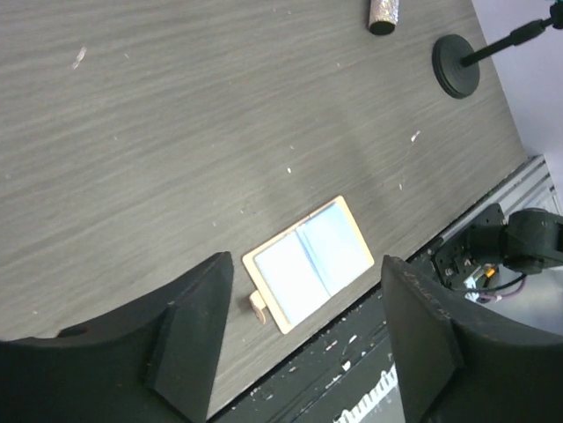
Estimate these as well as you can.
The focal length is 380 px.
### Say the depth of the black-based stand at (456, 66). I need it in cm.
61.7

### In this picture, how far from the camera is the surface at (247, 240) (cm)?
43.3

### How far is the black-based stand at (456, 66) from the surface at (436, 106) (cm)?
8.3

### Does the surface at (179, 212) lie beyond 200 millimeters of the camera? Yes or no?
Yes

